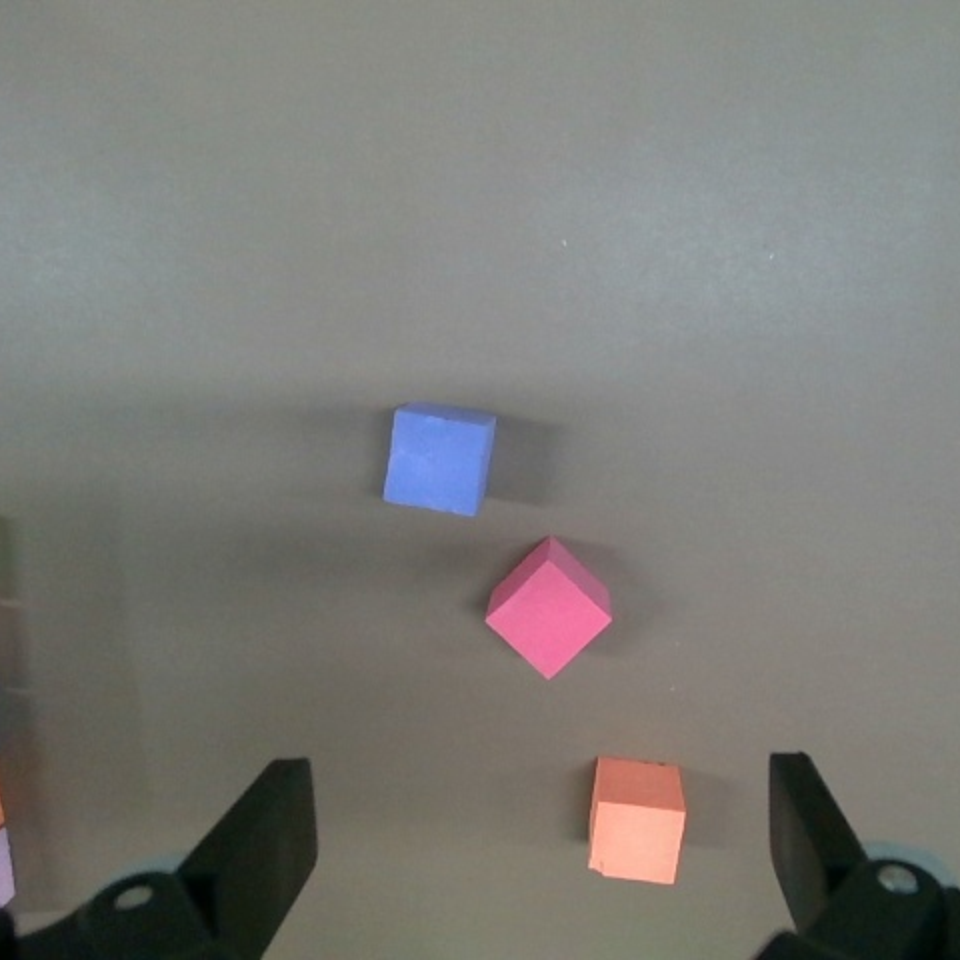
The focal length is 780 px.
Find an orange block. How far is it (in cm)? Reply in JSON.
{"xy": [637, 805], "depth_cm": 53.5}
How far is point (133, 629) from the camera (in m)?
0.561
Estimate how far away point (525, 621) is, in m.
0.499
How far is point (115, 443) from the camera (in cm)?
53.2
